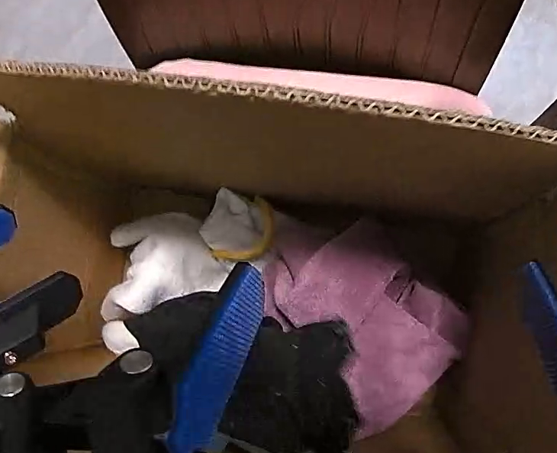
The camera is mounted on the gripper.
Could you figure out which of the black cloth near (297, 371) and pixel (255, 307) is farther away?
black cloth near (297, 371)
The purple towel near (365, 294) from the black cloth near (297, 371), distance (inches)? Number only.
2.9
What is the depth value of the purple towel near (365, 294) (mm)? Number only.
261
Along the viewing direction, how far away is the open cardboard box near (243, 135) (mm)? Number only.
189
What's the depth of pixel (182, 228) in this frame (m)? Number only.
0.342
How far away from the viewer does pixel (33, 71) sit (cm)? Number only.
16.0
